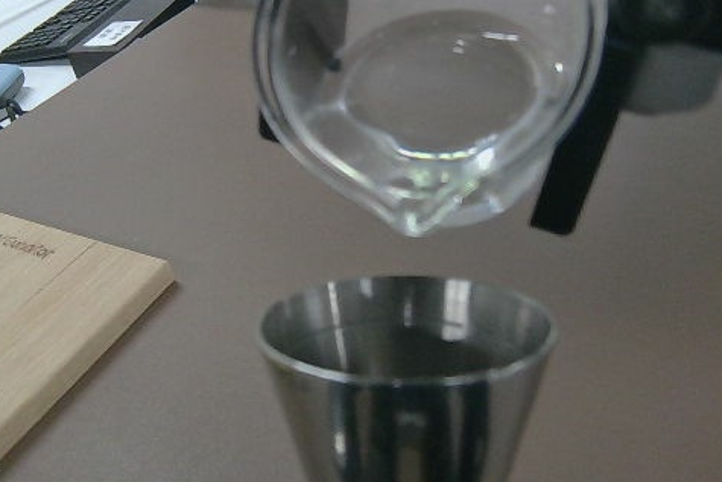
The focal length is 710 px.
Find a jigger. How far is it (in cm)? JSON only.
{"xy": [362, 399], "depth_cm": 9.2}
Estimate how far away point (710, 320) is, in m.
0.369
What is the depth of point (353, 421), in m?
0.094
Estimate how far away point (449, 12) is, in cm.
10.4
